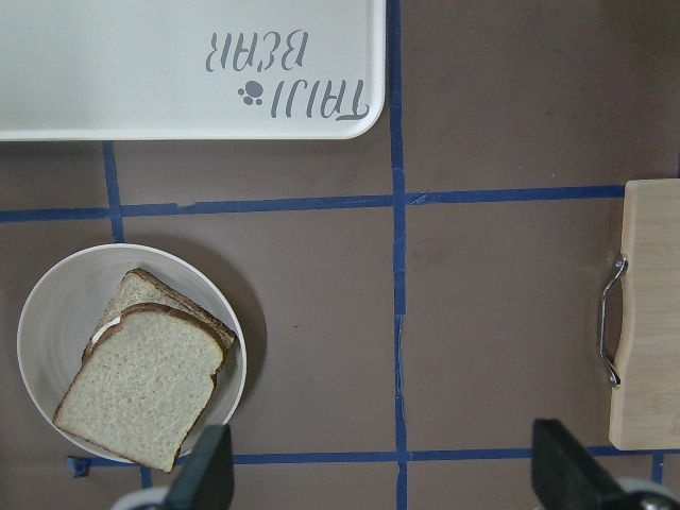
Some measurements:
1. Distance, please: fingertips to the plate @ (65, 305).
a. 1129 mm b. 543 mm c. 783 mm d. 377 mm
d.
